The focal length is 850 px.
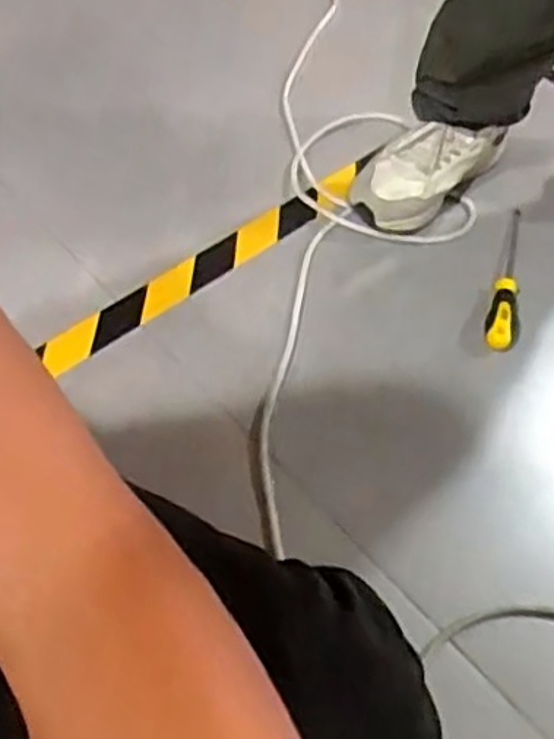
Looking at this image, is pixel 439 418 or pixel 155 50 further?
pixel 155 50

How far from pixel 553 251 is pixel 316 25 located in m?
0.561

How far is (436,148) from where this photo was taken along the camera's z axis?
1.021 metres

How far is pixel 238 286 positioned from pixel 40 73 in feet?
1.719

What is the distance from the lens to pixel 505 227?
1108mm

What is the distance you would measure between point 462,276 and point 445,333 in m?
0.090

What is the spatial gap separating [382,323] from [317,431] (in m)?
0.170

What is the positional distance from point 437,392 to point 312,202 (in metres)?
0.325

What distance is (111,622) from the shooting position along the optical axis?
0.245 metres

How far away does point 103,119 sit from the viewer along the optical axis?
46.17 inches

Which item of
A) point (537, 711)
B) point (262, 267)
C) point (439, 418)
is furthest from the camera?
point (262, 267)

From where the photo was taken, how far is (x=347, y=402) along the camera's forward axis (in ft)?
2.975

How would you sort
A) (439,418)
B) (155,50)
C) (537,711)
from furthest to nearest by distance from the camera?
(155,50) → (439,418) → (537,711)

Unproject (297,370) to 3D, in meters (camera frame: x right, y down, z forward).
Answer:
(0.022, 0.000, 0.931)

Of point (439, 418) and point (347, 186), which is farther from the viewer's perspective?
point (347, 186)

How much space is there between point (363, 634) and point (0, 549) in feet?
0.507

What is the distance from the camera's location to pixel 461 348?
3.254 ft

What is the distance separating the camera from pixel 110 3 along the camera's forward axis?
133.2 centimetres

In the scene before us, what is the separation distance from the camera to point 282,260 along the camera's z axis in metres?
1.022

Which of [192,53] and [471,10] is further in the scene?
[192,53]

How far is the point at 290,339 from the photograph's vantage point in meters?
0.957

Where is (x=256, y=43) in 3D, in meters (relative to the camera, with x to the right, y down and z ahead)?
(-0.032, -0.520, 1.309)

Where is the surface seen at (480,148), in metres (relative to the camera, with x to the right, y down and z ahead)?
(0.248, -0.271, 1.028)
